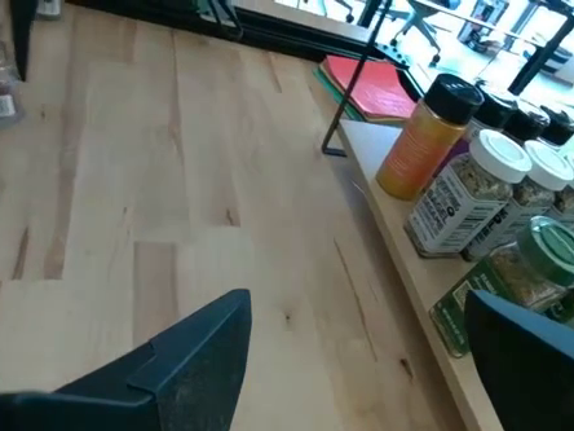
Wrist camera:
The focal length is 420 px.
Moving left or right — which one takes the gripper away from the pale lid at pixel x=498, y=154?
Left
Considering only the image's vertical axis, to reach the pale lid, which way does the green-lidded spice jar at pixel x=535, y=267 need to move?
Up
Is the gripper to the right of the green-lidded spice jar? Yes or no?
No
